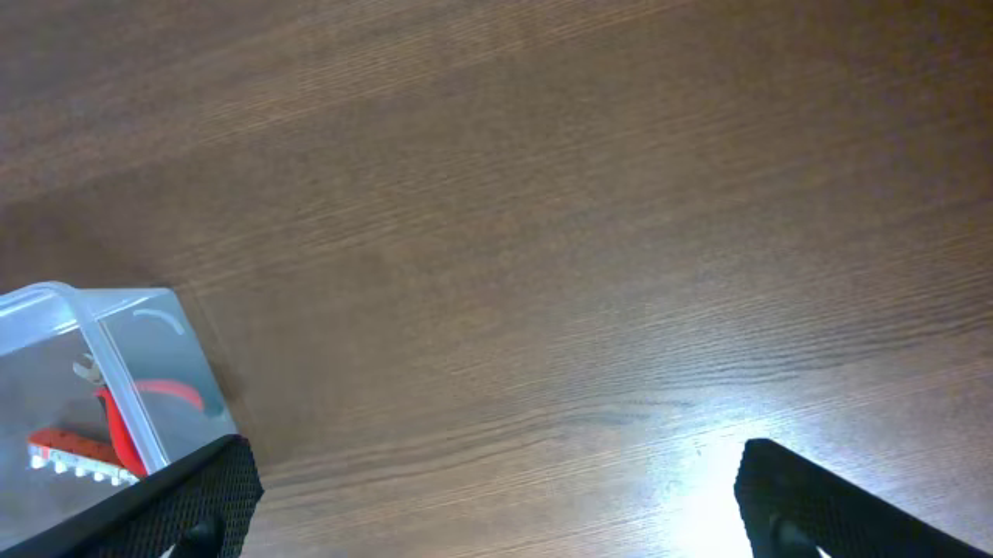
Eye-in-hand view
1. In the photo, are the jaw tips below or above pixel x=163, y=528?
Above.
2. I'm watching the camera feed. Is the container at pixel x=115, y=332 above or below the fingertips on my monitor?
Above.
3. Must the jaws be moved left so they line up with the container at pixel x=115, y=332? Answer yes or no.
Yes.
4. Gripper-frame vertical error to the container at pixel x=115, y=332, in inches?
Down by 2.9 inches.
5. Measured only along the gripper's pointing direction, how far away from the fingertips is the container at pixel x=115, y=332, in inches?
Approximately 6.7 inches.
